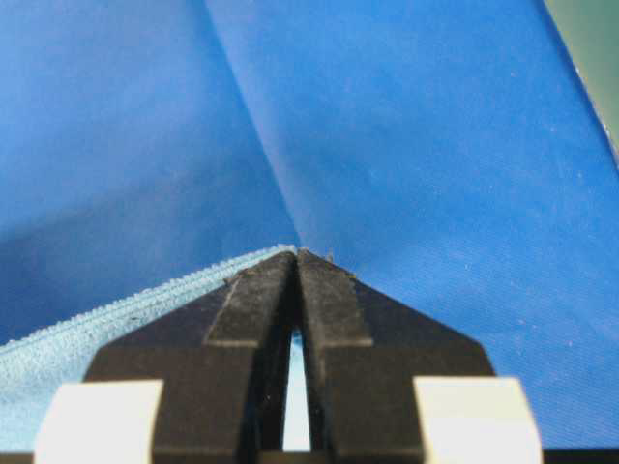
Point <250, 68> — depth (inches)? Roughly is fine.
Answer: approximately 11 inches
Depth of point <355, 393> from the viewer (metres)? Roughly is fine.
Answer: approximately 0.08 metres
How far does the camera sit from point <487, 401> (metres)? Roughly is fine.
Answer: approximately 0.08 metres
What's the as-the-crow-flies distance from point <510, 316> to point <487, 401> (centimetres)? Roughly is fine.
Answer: approximately 20 centimetres
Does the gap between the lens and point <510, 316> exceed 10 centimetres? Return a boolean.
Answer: true
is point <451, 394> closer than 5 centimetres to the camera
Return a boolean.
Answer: false
